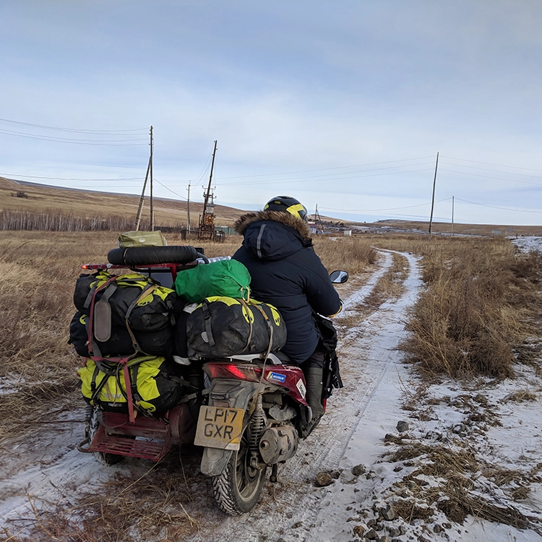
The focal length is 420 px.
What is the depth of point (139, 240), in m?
3.283
